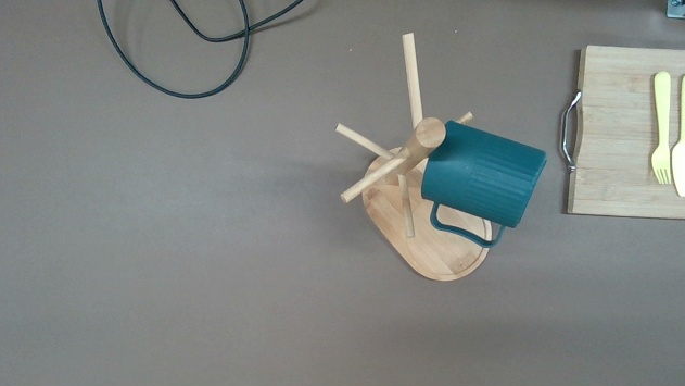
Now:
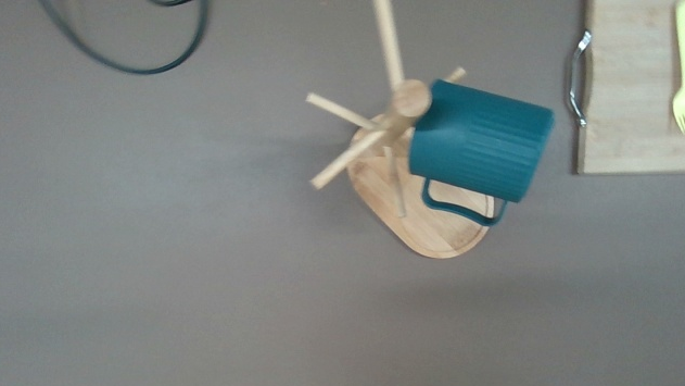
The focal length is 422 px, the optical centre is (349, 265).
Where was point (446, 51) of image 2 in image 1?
[456, 98]
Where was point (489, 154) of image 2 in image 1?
[491, 184]
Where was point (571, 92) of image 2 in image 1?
[564, 142]
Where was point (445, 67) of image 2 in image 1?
[455, 112]
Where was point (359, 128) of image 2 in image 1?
[377, 158]
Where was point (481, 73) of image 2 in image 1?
[485, 119]
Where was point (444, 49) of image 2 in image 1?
[454, 96]
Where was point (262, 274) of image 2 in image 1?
[276, 284]
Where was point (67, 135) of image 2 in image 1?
[112, 146]
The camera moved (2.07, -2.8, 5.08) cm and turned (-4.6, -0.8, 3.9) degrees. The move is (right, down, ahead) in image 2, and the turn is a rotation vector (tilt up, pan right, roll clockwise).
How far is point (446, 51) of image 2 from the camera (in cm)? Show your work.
Same point in image 1: (456, 98)
Lens distortion: small
With the camera's turn undone = (456, 98) rotated by (4.6, 0.8, -3.9) degrees = (453, 49)
Disparity in x = 453 - 446 = 7 px, too small to triangulate
Estimated depth ≈ 54.3 cm
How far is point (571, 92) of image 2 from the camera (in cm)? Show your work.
Same point in image 1: (564, 142)
Lens distortion: small
With the camera's turn undone = (564, 142) rotated by (4.6, 0.8, -3.9) degrees = (567, 88)
Disparity in x = 567 - 571 = -4 px, too small to triangulate
Estimated depth ≈ 55.0 cm
